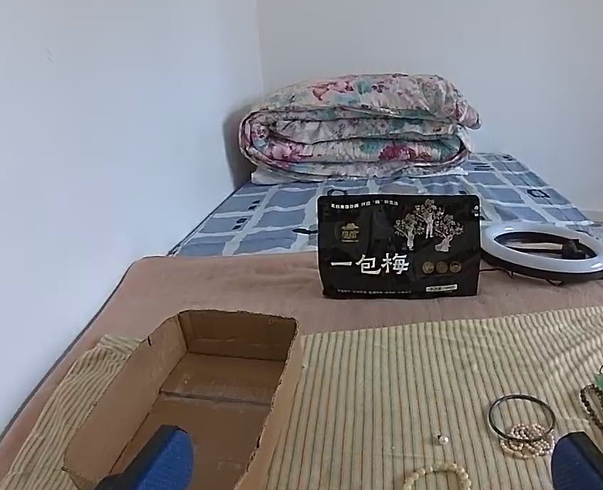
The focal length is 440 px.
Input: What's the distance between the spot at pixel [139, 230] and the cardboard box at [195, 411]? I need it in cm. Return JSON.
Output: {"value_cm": 52.5}
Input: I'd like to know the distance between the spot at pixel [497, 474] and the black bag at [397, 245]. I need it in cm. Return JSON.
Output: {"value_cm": 36.6}
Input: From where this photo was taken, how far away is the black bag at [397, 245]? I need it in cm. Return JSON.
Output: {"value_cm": 62.3}
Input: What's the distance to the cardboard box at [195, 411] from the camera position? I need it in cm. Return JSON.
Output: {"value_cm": 44.2}
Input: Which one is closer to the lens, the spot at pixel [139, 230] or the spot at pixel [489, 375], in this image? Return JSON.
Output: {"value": "spot at pixel [489, 375]"}
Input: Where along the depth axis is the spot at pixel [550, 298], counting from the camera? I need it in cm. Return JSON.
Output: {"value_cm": 58.2}
